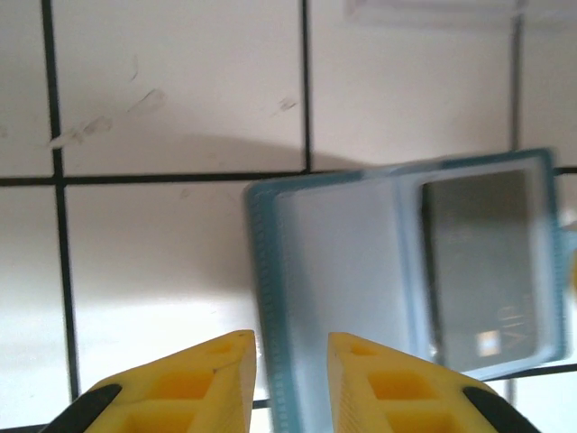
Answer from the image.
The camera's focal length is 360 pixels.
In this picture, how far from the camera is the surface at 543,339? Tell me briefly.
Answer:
Estimated at 16.0 centimetres.
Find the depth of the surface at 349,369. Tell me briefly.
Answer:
Around 7.0 centimetres.
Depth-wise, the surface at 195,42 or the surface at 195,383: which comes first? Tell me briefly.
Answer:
The surface at 195,383.
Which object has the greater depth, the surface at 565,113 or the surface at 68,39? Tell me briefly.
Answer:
Farther: the surface at 565,113
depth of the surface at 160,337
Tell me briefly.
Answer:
14.9 centimetres from the camera.
